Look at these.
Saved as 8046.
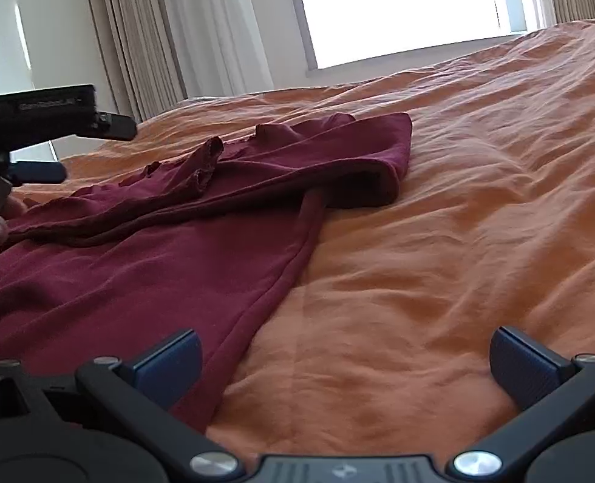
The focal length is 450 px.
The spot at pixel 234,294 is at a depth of 21.8 cm.
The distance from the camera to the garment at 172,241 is 30.3 cm.
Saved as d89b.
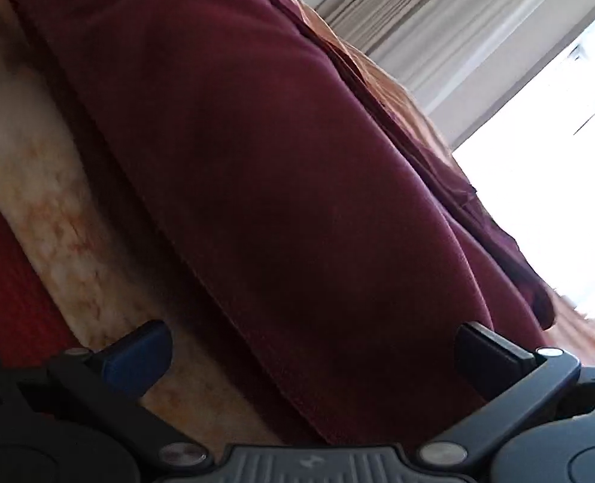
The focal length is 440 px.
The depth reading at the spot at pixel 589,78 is 291.3 cm.
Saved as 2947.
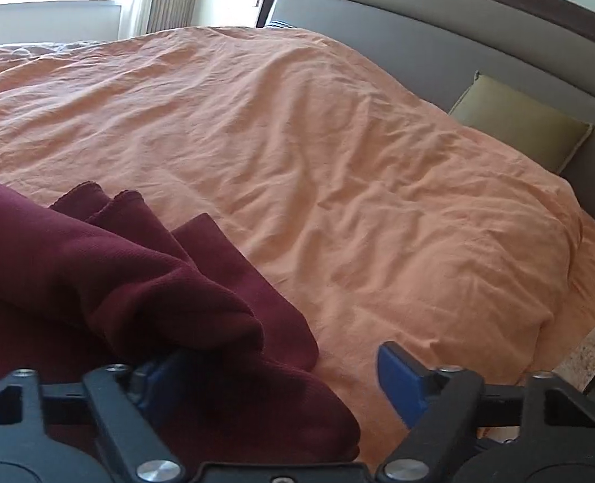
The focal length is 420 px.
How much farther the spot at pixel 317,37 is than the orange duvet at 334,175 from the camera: 46.9 cm.
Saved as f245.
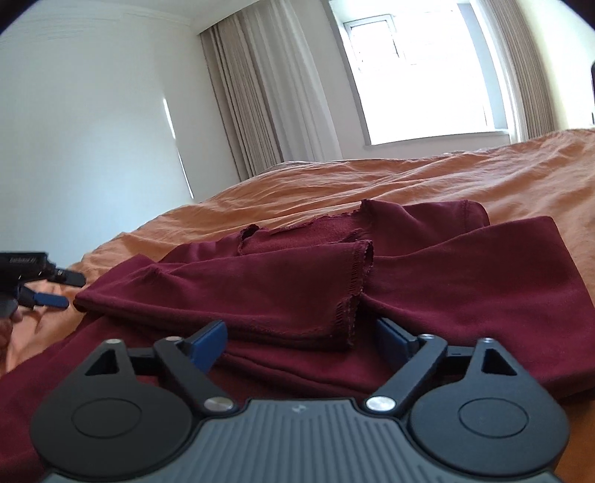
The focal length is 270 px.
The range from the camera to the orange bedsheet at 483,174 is 36.5 cm.
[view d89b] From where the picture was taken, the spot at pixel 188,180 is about 15.6 cm away.
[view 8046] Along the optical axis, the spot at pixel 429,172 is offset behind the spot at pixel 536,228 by 12.0 cm.
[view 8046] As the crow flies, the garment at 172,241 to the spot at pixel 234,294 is 10.5 cm.
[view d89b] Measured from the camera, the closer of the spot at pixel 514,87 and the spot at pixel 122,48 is the spot at pixel 122,48.
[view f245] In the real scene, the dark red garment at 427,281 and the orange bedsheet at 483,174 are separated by 34.7 cm, point to point.
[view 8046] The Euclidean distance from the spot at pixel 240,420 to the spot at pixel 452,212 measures 16.7 cm.
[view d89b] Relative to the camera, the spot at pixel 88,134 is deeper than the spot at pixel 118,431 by 11.0 cm.
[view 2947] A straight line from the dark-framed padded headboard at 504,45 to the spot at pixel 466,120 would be 32.9 cm long.
